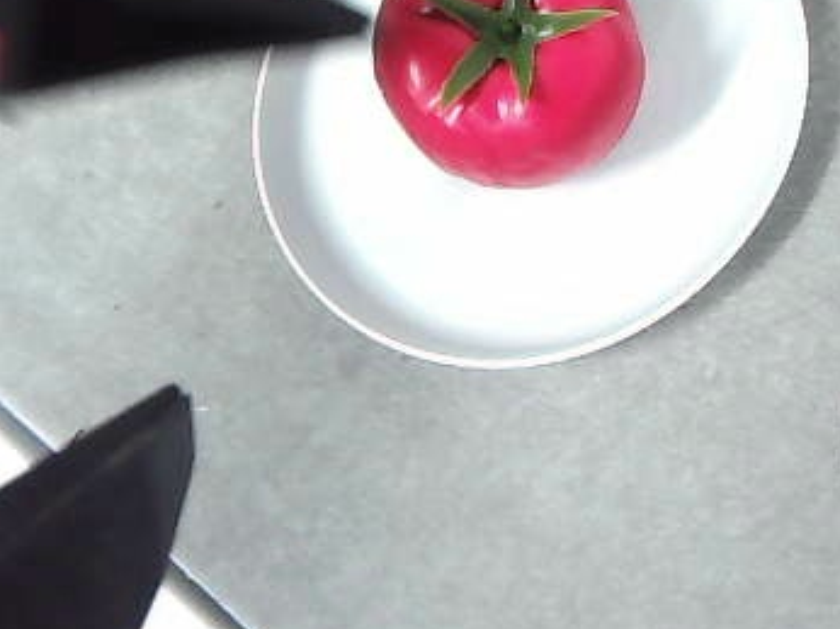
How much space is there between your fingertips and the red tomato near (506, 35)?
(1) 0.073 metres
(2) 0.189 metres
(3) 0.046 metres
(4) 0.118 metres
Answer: 2
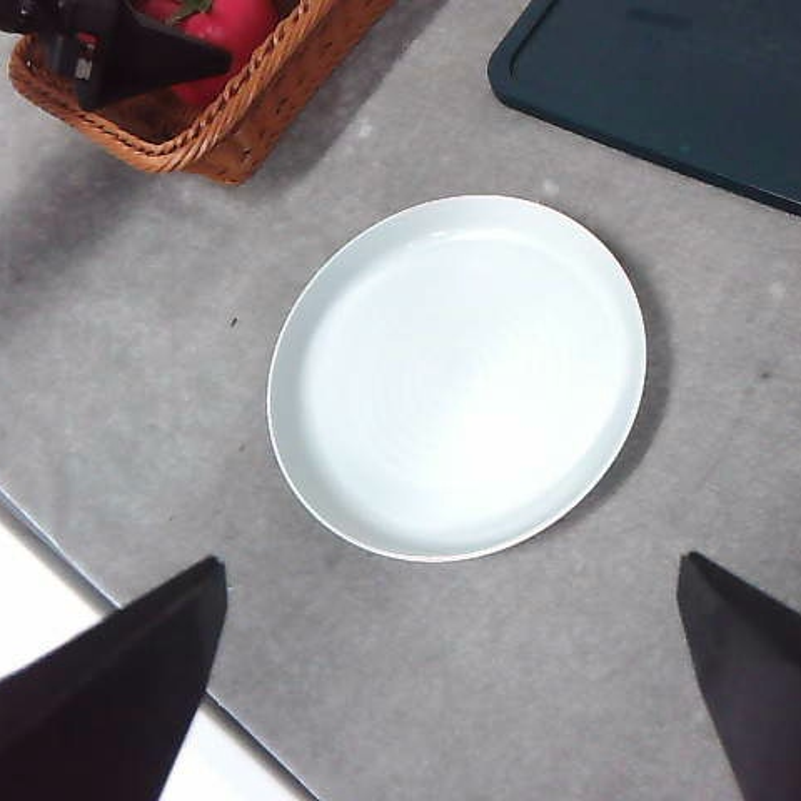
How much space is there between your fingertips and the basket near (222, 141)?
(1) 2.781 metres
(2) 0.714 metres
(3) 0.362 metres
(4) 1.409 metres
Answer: 3
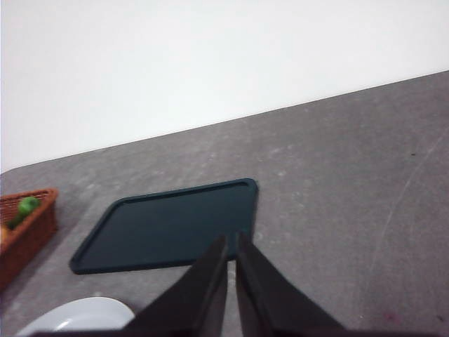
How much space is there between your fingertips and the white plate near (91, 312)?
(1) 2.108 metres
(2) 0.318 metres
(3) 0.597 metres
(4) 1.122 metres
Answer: 2
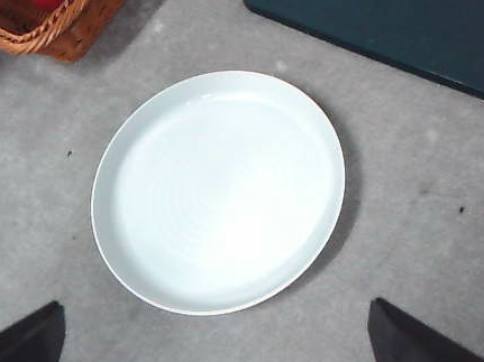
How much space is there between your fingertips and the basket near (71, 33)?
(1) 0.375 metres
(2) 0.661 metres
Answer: 1
